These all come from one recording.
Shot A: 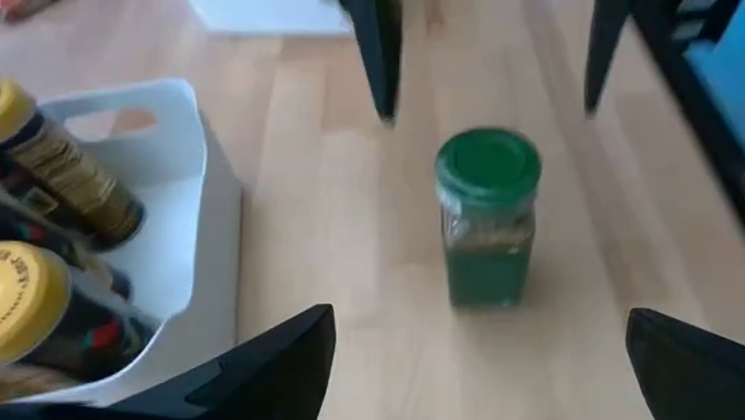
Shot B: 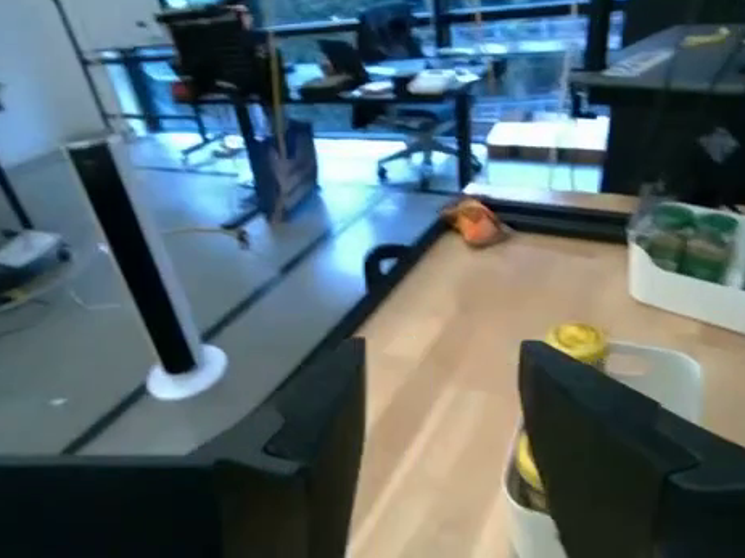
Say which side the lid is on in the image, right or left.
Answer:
Right
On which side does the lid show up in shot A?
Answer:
Left
